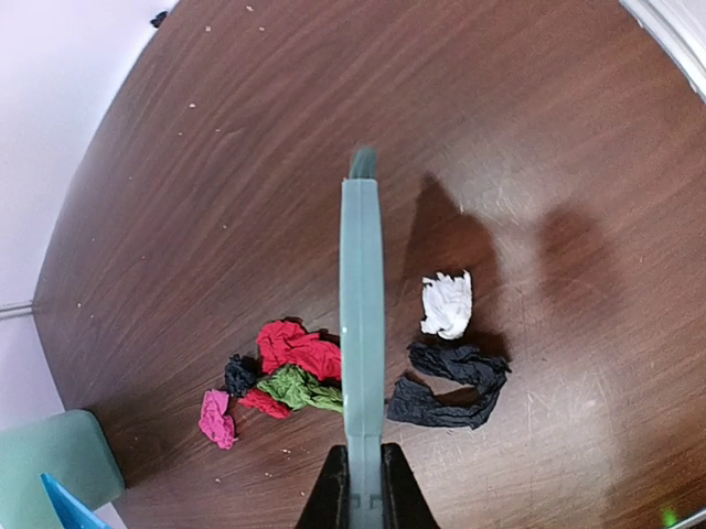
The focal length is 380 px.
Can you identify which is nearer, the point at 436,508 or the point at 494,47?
the point at 494,47

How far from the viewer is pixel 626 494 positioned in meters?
0.185

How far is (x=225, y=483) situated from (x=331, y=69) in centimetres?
44.0

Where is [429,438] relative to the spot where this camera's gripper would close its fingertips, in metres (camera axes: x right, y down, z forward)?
(0.051, 0.075, 0.159)

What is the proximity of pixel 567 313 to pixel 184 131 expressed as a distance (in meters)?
0.373

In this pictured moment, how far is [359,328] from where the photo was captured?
3.23 inches

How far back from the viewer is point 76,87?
0.381m

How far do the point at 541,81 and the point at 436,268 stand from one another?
0.141 metres

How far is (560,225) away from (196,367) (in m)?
0.357

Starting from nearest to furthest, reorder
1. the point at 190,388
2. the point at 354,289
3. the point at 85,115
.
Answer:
1. the point at 354,289
2. the point at 190,388
3. the point at 85,115

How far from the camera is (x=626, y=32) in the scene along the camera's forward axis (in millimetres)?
165

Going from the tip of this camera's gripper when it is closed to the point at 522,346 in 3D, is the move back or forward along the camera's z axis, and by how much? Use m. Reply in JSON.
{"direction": "forward", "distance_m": 0.126}

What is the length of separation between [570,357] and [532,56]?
193 millimetres

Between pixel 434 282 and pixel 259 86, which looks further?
pixel 259 86

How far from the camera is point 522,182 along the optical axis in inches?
8.28

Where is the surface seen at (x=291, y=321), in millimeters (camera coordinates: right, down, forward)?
(-53, 48, 295)

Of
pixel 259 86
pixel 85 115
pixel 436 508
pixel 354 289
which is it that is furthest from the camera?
pixel 85 115

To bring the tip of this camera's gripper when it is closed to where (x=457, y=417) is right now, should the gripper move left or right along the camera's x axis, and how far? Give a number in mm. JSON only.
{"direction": "right", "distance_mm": 65}

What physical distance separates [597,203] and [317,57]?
228 mm

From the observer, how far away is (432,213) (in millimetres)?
238

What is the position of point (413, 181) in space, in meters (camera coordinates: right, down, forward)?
(0.036, -0.053, 0.241)

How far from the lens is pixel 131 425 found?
0.458 metres

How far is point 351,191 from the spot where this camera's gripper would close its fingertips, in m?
0.075

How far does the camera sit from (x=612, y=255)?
0.619 feet

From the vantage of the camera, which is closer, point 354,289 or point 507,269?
point 354,289

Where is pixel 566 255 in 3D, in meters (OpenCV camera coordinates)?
(0.126, -0.004, 0.202)

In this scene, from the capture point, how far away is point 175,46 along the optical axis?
13.53 inches
